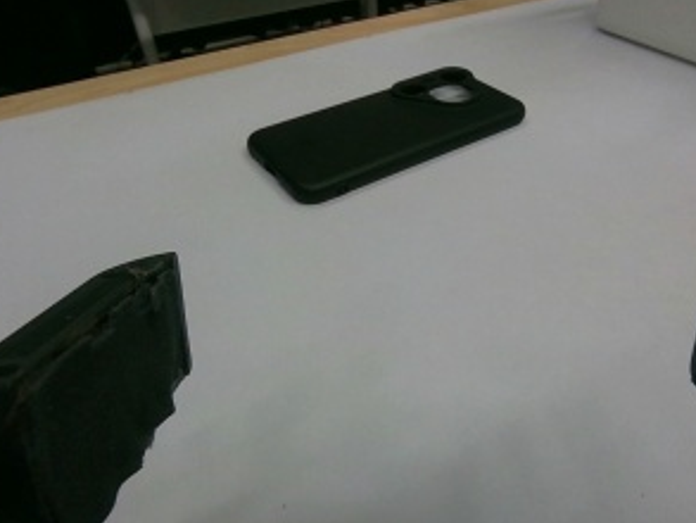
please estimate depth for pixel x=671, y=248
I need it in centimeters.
It's 22.7 centimeters away.
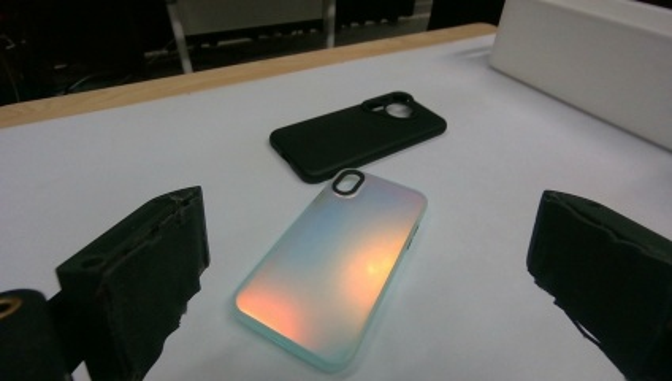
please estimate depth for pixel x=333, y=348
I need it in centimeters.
It's 17.9 centimeters away.
